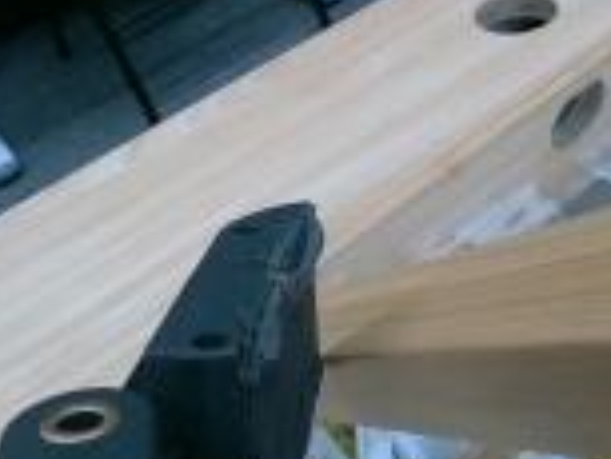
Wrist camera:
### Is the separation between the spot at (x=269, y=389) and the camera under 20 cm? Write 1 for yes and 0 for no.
1

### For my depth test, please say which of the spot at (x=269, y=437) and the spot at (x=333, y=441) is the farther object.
I'd go with the spot at (x=333, y=441).

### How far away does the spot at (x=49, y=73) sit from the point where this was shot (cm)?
200.2 cm, roughly.

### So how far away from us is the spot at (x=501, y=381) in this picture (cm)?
I'd say 8.9 cm.

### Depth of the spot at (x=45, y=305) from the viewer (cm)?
The spot at (x=45, y=305) sits about 41.5 cm away.

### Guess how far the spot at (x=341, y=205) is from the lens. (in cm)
Roughly 41.7 cm.

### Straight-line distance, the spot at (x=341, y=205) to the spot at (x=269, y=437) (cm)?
About 33.4 cm, straight-line.

